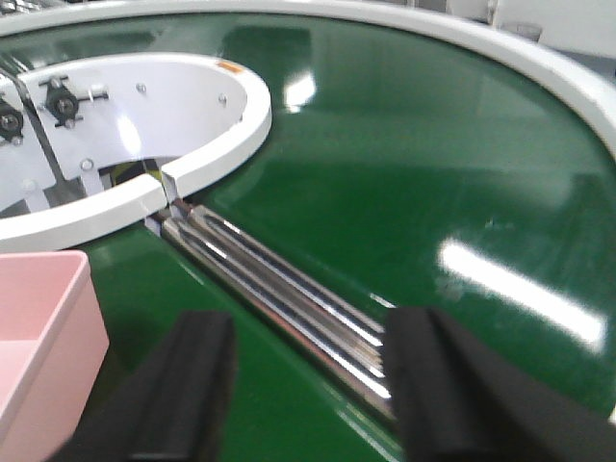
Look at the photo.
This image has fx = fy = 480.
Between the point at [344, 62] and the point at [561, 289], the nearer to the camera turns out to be the point at [561, 289].
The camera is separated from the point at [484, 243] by 54.3 cm.
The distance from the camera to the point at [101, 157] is 107.5 cm.
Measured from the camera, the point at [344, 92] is 91.1 cm away.
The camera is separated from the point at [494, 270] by 50.7 cm.
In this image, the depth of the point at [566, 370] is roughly 40.8 cm.
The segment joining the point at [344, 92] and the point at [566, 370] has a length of 64.0 cm.
